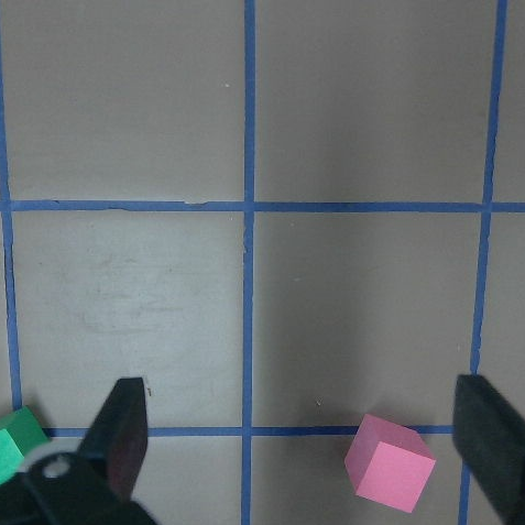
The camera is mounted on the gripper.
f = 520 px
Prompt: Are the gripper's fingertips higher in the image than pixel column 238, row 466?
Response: Yep.

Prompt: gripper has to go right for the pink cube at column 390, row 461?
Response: yep

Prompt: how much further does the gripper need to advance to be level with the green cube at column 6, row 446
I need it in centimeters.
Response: Roughly 28.8 centimeters ahead of the tips.

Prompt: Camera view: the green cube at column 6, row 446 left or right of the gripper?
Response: Left, no doubt.

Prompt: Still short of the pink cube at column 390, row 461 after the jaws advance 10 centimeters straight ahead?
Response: yep

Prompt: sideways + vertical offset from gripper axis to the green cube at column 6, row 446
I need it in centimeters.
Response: Move the gripper 26.1 centimeters left and 20.1 centimeters down.

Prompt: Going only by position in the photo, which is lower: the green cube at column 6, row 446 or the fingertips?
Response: The green cube at column 6, row 446 is lower in the photo.

